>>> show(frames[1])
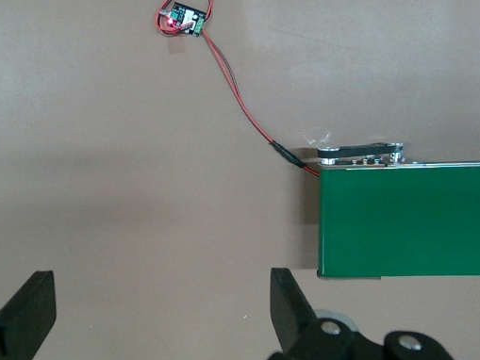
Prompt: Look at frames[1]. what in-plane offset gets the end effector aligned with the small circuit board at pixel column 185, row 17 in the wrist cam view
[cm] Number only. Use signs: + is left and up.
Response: [-0.6, 20.4]

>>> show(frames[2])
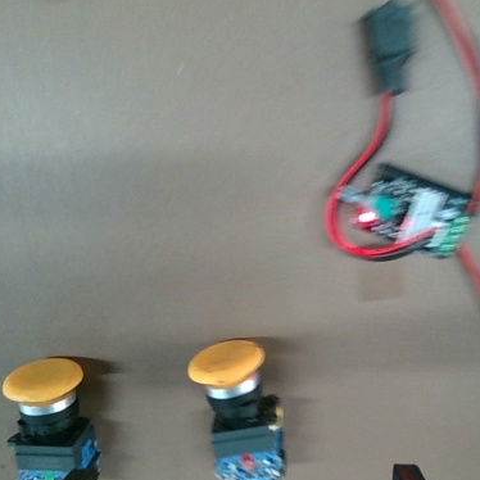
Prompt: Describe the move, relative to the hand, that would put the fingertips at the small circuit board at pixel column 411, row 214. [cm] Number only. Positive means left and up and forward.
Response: [-7.5, 9.2, 8.9]

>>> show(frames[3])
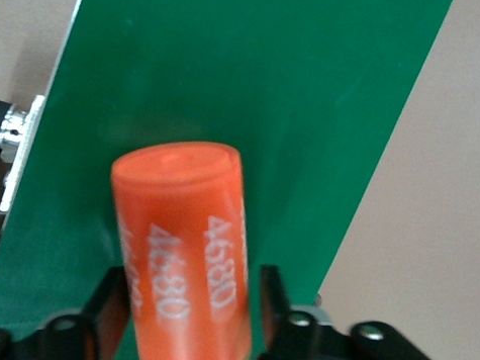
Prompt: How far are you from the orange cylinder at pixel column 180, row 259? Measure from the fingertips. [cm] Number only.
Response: 4.6

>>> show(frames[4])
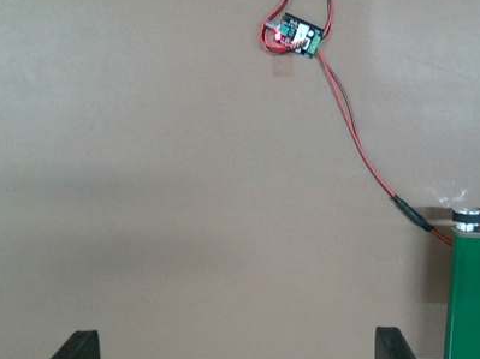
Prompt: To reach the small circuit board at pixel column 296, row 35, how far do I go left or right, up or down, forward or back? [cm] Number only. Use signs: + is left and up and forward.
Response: [-4.0, 17.5, 37.8]

